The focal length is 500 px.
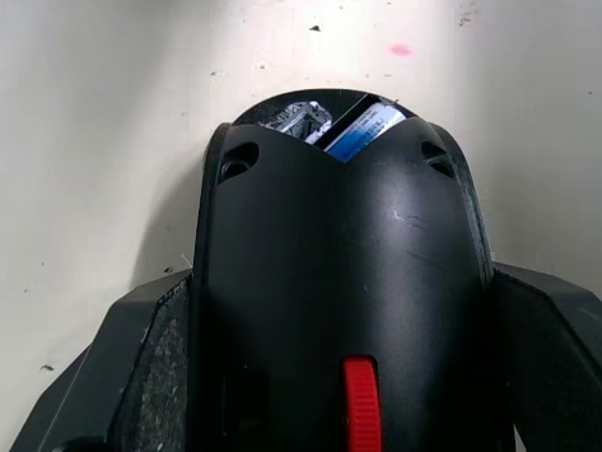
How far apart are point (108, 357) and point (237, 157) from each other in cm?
5.7

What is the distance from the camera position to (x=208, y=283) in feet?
0.30

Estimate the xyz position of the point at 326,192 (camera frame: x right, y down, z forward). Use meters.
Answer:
(0.005, -0.006, 0.096)

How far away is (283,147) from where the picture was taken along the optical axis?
0.10 m

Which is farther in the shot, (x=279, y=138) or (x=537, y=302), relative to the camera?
(x=279, y=138)

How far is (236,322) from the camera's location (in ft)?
0.29

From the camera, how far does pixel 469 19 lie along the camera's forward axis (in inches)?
6.48

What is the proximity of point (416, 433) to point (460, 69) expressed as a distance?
0.376 ft

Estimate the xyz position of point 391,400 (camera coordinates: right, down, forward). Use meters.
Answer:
(0.014, 0.027, 0.078)

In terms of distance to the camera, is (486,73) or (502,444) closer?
(502,444)

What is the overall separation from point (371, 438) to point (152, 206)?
76mm

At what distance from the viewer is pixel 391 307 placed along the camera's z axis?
0.09 meters

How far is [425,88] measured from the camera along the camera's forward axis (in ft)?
0.48

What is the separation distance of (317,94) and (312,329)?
57mm

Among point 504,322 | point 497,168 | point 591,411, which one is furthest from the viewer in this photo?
point 497,168

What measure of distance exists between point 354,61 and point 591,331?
0.361 ft

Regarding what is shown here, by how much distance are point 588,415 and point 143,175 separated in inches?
4.16

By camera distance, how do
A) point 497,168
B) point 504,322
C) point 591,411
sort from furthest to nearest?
1. point 497,168
2. point 504,322
3. point 591,411

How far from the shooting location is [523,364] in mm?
80

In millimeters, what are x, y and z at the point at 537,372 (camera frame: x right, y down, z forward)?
(36, 22, 75)

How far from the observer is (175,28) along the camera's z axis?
0.517 feet

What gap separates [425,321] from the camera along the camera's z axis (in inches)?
3.36

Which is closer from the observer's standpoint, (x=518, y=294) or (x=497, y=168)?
(x=518, y=294)
